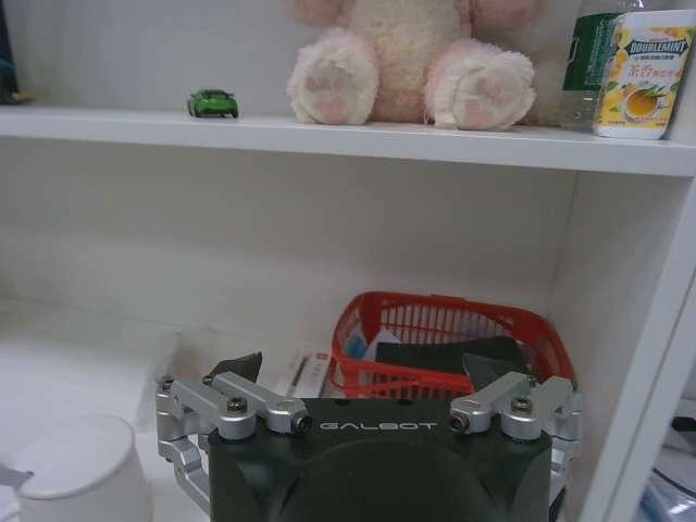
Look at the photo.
Q1. Camera distance of point <594, 35> (meters)? Leave out the unit.
A1. 0.323

Q2. Camera distance of point <596, 149> (meters)? Leave out the unit.
A2. 0.266

Q3. Camera distance of point <26, 154> (meters)? Leave out the unit.
A3. 0.667

Q4. Camera distance of point <418, 363> (meters)? Leave out the unit.
A4. 0.531

